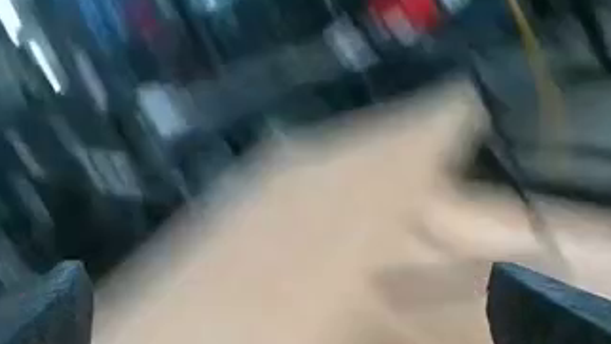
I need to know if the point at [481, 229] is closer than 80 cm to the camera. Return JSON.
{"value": true}

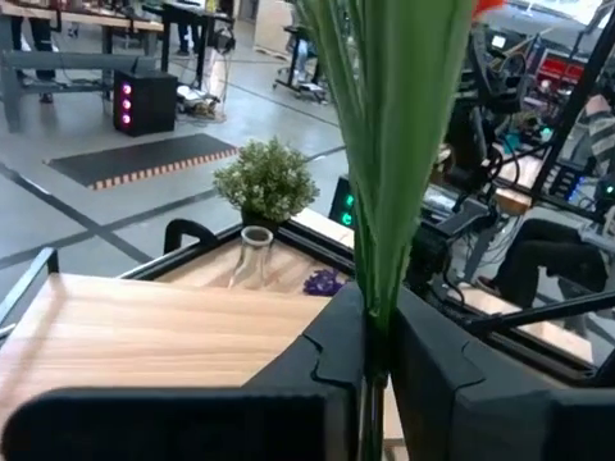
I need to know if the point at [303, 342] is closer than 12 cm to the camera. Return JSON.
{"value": true}

